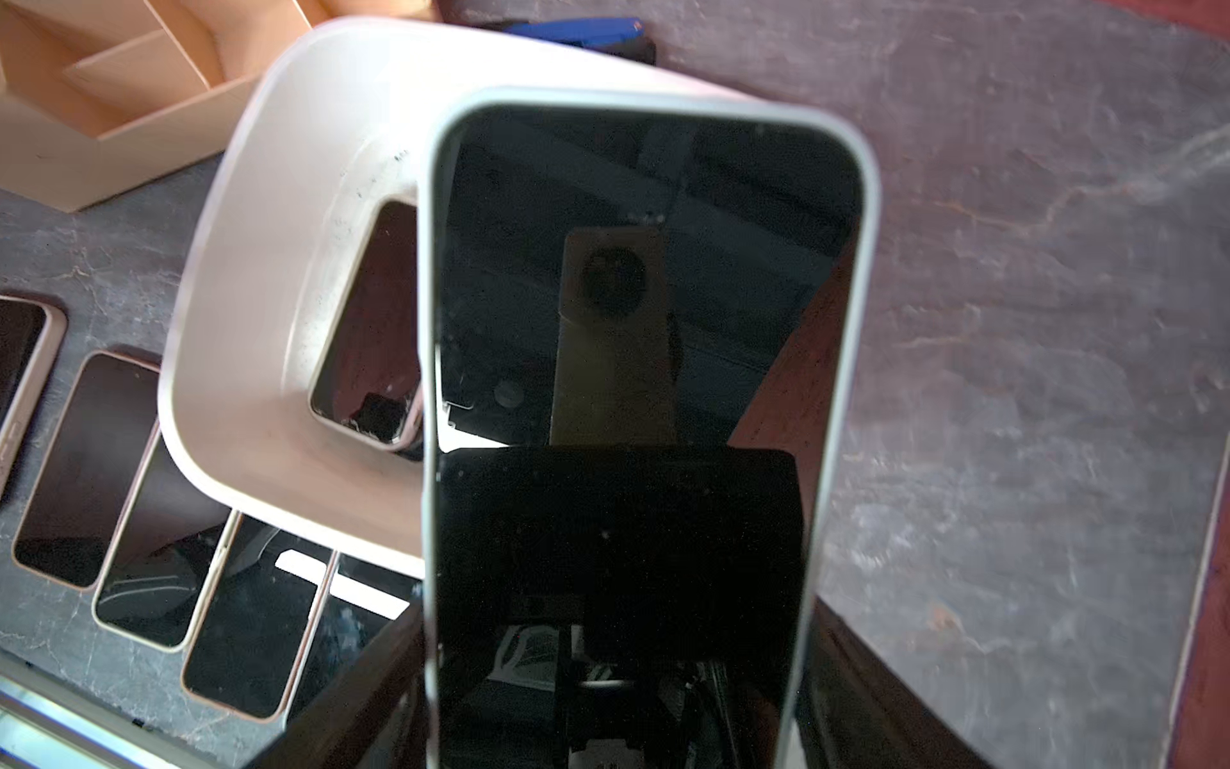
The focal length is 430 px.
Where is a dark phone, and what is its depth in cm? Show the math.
Position in the image: (151, 586)
Endpoints: (122, 527), (212, 560)
Size in the image = sqrt((212 - 122)^2 + (560 - 527)^2) = 96 px
True size ≈ 7.0 cm
Depth = focal length * true size / size in the image = 430 * 7.0 / 96 = 31.4 cm
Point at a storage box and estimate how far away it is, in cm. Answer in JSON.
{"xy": [125, 78], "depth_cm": 29.3}
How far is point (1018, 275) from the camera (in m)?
0.311
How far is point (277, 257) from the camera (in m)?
0.291
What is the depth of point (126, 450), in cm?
31.4
